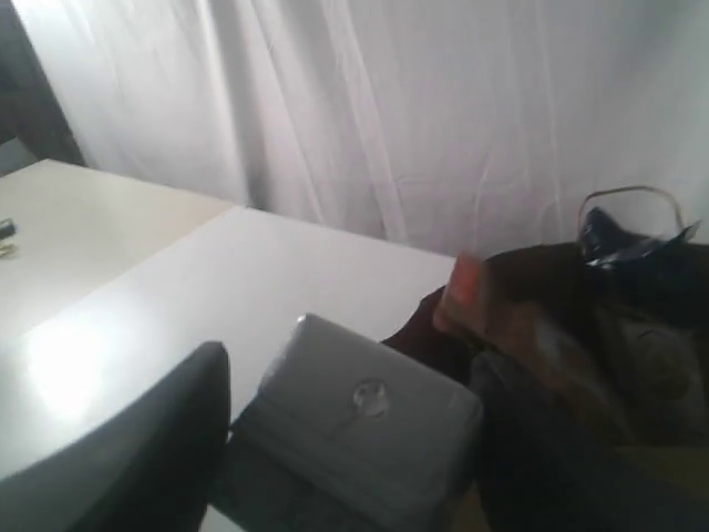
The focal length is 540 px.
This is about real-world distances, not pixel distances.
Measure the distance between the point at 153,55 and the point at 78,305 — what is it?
0.800 metres

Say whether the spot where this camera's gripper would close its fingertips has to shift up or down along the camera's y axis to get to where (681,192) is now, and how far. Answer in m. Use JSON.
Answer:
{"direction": "up", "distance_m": 0.095}

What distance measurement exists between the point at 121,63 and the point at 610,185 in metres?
1.571

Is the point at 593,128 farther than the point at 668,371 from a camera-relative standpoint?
Yes

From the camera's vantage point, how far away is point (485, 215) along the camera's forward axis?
3.124 feet

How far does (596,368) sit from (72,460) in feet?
1.091

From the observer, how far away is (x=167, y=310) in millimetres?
1008

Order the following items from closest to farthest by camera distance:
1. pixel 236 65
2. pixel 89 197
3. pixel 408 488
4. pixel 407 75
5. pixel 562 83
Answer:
1. pixel 408 488
2. pixel 562 83
3. pixel 407 75
4. pixel 236 65
5. pixel 89 197

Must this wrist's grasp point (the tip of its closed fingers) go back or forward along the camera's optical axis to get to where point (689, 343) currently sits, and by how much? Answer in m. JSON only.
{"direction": "forward", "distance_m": 0.217}

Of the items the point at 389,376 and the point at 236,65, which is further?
the point at 236,65

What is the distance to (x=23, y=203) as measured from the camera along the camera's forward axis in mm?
2031

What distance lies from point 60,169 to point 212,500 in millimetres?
2643

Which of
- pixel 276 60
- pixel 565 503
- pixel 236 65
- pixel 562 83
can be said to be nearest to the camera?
pixel 565 503

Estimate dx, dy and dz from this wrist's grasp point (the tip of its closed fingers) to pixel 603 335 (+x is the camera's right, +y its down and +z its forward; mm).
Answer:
(168, 30, 249)

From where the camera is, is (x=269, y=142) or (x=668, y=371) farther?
(x=269, y=142)

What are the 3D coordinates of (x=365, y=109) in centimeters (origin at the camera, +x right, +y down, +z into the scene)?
(2.1, -25.5, 104.1)

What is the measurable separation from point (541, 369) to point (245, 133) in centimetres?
122.1

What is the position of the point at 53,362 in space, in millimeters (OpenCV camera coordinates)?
(-518, 207, 951)

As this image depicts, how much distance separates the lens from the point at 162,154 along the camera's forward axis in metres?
1.897

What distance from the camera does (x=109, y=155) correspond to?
2349mm

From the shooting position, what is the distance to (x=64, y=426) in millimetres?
789

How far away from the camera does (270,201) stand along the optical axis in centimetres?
150.7

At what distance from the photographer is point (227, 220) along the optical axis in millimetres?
1330

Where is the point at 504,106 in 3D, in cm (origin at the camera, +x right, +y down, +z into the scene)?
(22.3, -20.1, 81.1)

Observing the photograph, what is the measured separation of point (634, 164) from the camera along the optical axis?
0.710m

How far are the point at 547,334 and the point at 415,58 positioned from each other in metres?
0.643

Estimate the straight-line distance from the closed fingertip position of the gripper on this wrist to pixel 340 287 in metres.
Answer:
0.802
